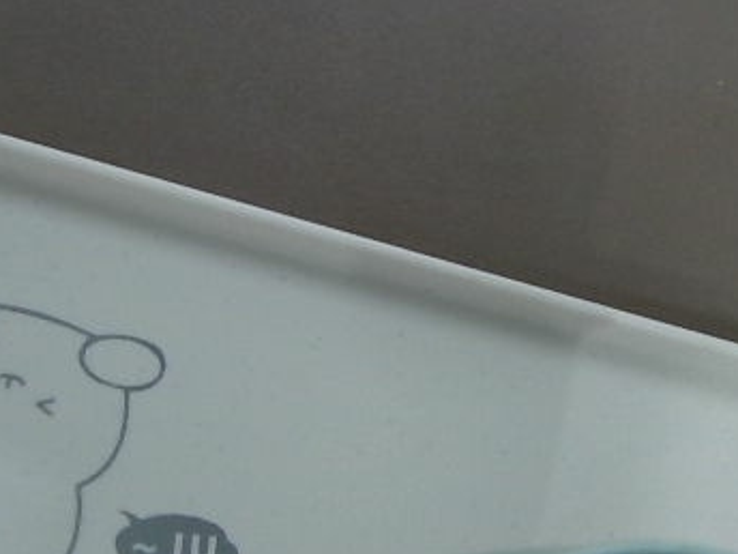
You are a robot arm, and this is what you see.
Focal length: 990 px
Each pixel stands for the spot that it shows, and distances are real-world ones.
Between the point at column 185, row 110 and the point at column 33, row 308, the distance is 2.3 in.
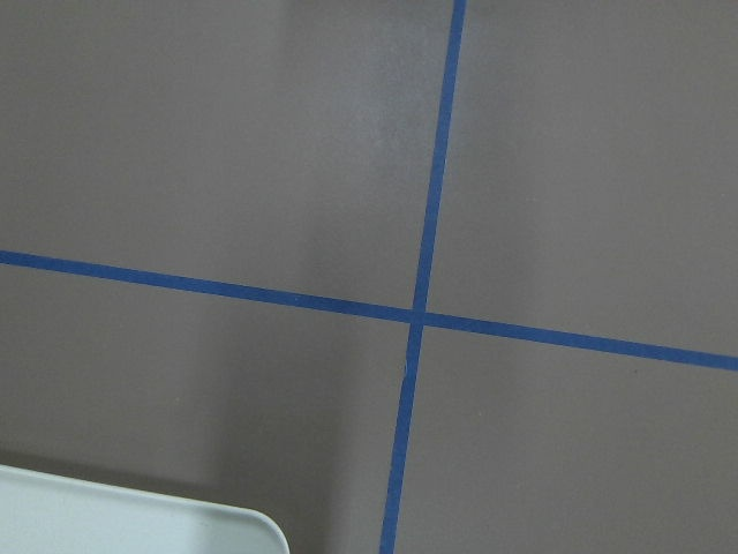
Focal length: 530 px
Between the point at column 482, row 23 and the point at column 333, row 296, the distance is 10.2 in.
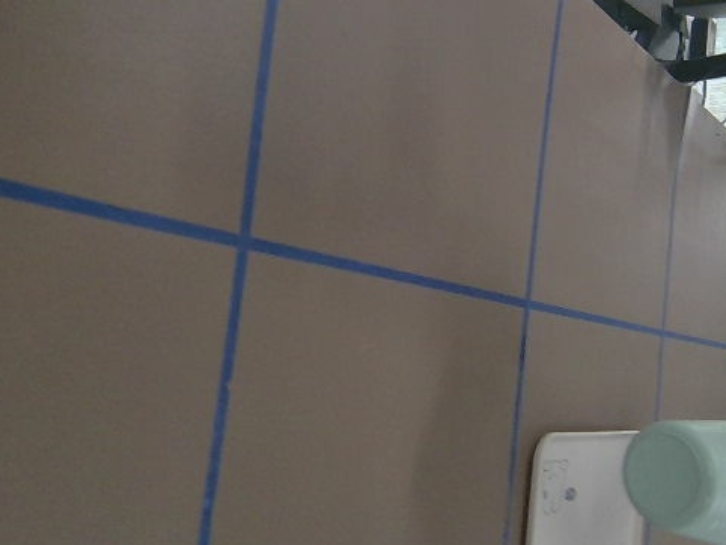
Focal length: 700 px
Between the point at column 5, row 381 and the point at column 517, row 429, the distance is 21.6 in.
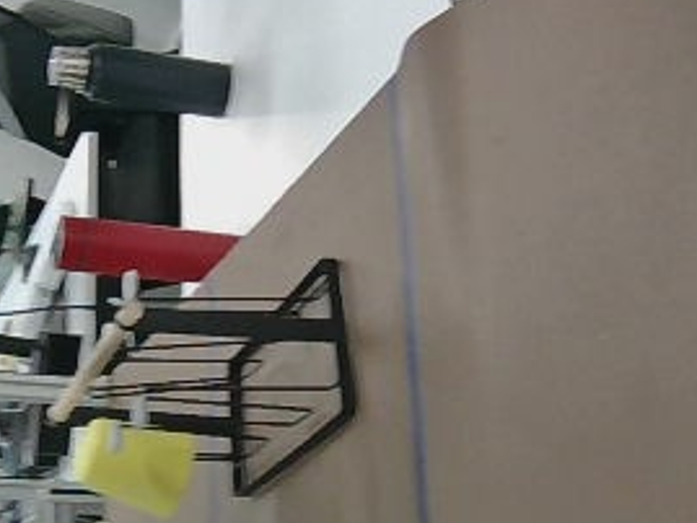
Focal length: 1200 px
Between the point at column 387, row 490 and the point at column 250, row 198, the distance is 29.2 in.
